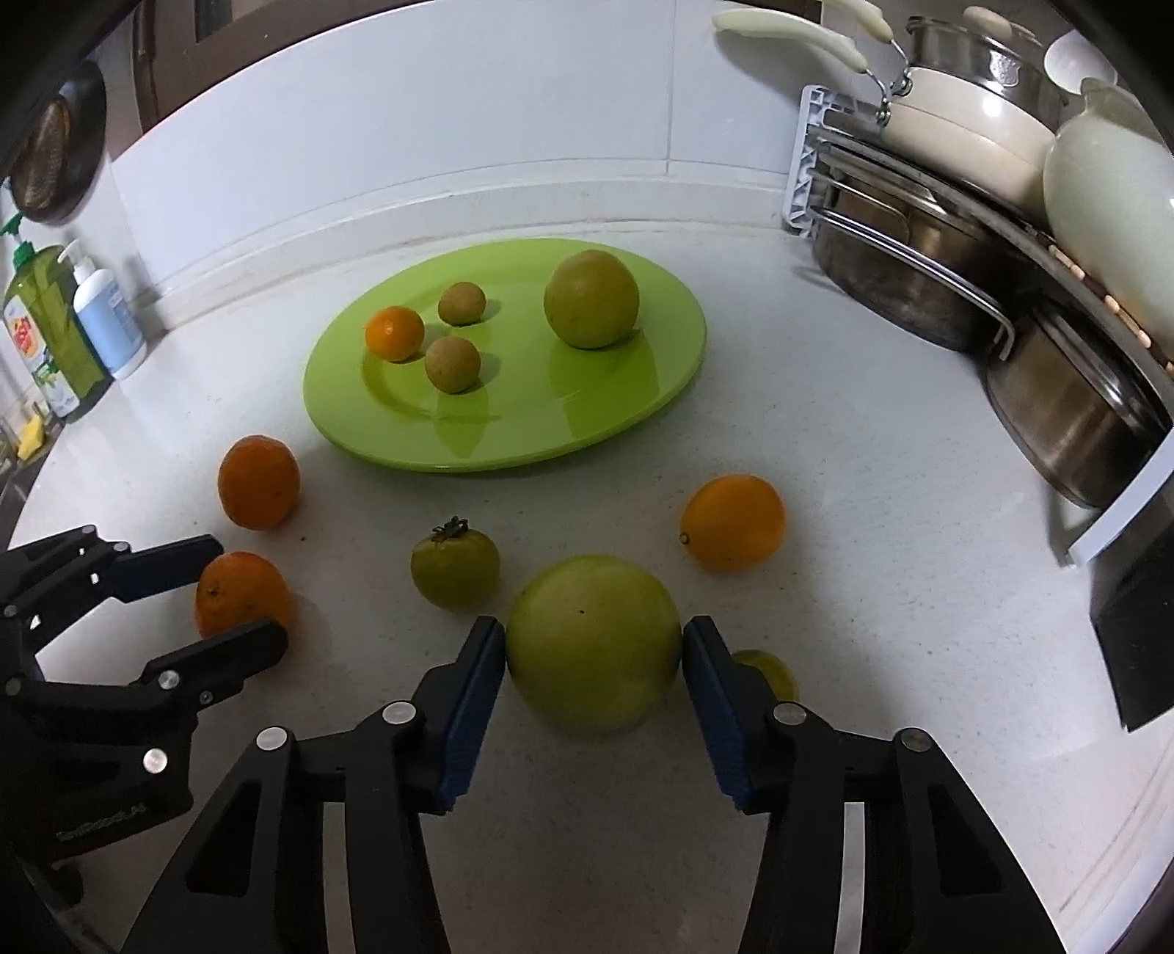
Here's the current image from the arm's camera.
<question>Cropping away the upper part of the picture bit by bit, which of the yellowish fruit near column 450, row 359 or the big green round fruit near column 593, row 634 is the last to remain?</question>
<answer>The big green round fruit</answer>
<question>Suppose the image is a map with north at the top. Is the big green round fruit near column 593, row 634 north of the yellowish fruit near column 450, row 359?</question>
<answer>No</answer>
